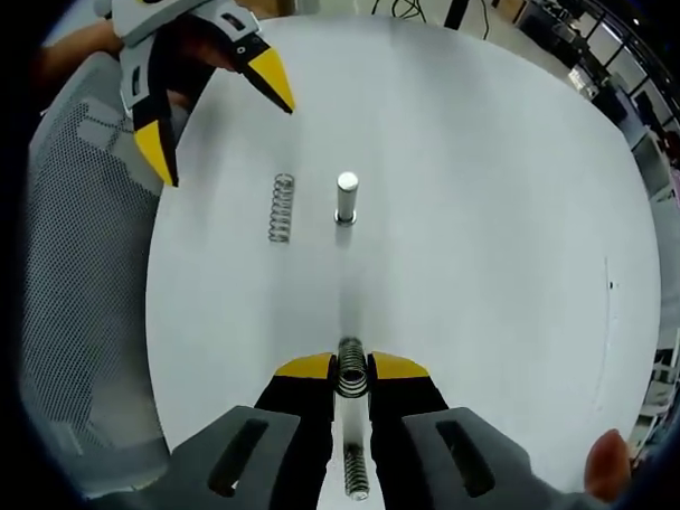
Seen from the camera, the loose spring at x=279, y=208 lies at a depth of 7.0 in.
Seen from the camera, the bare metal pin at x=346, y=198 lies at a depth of 5.3 in.
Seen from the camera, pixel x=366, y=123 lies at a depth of 7.7 in.
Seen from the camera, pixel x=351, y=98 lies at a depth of 8.0 in.
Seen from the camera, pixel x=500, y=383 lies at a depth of 5.8 in.
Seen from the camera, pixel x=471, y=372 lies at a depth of 5.9 in.
